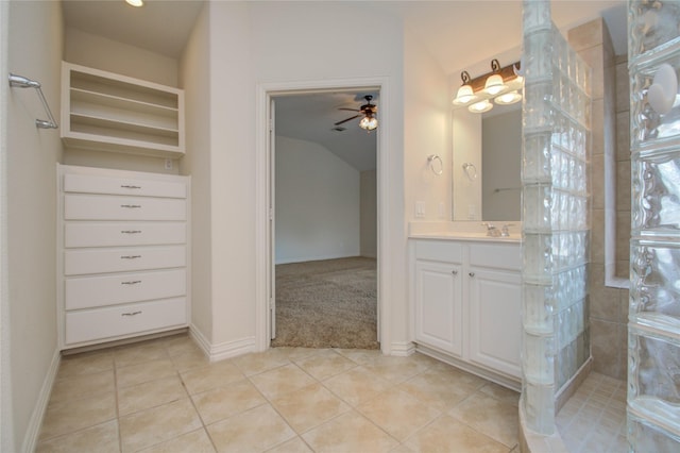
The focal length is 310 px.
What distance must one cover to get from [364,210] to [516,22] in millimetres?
5833

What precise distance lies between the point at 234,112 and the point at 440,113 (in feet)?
5.24

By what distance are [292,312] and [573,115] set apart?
2632mm

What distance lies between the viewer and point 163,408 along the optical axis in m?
1.56

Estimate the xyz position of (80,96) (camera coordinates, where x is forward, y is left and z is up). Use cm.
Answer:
(245, 208, 104)

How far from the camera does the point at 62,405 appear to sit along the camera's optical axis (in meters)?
1.58

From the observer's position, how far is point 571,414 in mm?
1416

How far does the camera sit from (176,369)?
6.52 feet

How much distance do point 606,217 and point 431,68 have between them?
158cm

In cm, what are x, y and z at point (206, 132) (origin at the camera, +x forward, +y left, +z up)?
(215, 94, 66)

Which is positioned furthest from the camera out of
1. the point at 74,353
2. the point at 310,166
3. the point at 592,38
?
the point at 310,166

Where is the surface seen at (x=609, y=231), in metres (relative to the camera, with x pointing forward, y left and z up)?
(1.85, -1.62, -0.03)

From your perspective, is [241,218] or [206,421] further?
[241,218]

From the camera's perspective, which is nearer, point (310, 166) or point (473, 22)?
point (473, 22)

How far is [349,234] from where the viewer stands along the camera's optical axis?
25.1ft

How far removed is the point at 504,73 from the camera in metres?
2.27

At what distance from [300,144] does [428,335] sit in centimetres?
547

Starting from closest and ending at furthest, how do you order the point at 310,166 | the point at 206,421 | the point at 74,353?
1. the point at 206,421
2. the point at 74,353
3. the point at 310,166

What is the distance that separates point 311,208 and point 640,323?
643 cm

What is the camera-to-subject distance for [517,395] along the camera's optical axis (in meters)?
1.67

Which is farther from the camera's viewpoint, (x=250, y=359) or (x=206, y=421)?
(x=250, y=359)

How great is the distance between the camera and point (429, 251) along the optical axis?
2.07 m

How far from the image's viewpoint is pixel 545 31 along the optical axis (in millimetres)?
1176
